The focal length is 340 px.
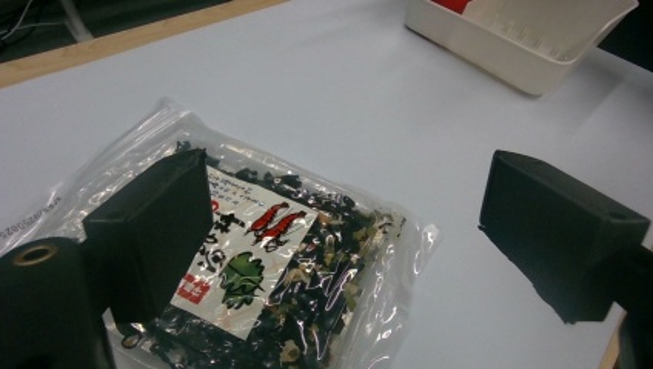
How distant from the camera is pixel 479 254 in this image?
0.865 feet

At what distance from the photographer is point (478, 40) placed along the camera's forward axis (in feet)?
1.314

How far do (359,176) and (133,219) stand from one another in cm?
24.3

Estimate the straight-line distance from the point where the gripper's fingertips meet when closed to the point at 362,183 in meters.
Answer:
0.185

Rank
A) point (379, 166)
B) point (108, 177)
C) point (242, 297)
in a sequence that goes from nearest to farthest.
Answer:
point (242, 297), point (108, 177), point (379, 166)

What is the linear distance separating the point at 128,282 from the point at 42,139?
11.97 inches

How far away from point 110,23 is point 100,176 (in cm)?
170.4

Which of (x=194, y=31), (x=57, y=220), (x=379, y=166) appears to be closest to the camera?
(x=57, y=220)

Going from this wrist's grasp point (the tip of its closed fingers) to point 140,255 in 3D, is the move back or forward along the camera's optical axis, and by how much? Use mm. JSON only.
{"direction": "back", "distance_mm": 44}

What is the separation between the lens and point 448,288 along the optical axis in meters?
0.243

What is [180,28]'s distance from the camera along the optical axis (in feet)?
1.355

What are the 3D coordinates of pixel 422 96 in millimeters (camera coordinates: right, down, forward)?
(110, -102, 382)

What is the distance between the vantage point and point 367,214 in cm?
26.0

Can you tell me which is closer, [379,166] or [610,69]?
[379,166]

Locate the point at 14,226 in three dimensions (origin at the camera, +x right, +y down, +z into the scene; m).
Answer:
(-0.217, 0.029, 0.231)

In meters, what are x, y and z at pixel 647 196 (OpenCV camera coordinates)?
(0.315, 0.011, 0.325)

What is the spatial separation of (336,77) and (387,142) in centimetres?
10.9

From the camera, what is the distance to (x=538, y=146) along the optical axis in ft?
1.149

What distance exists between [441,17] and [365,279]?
14.02 inches

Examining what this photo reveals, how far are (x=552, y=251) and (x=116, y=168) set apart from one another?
288 mm

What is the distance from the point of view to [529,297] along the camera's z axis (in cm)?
24.6

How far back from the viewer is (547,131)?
0.369m

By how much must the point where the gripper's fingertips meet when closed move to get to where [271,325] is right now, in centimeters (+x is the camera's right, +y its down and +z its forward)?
(-3.5, 8.4, 8.0)

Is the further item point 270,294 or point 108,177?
point 108,177

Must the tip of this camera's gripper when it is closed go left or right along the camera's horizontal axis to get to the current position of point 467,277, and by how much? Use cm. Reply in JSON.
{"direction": "right", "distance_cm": 10.1}

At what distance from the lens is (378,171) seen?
30.2cm
